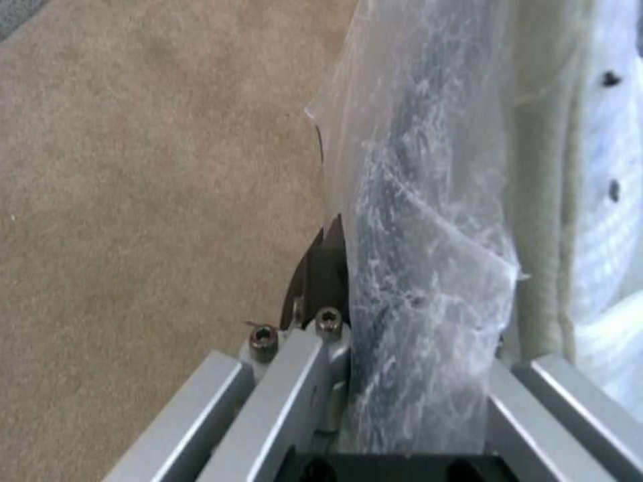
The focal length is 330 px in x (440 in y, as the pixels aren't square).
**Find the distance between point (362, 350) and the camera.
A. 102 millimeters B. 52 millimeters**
A

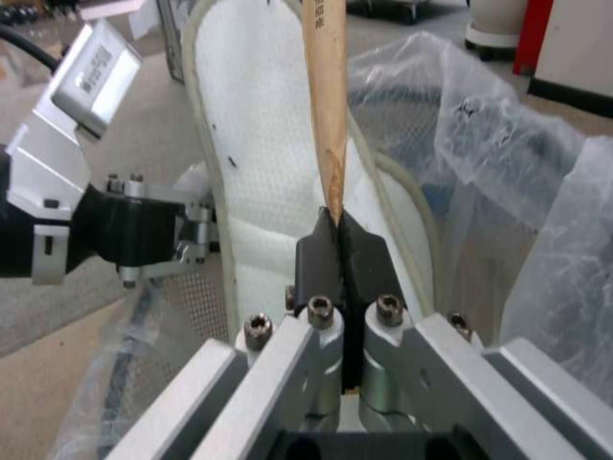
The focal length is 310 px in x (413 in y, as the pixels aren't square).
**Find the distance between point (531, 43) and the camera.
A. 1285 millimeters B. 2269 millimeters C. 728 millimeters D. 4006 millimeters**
A

